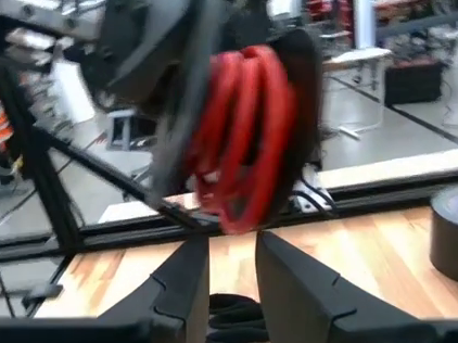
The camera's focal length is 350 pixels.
To put the reel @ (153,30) dead centre, is aiming the camera a bit more to the right the correct fix? Answer: no
Measured horizontally, which side edge of the photo is a shorter distance from the reel: right or left? Answer: left
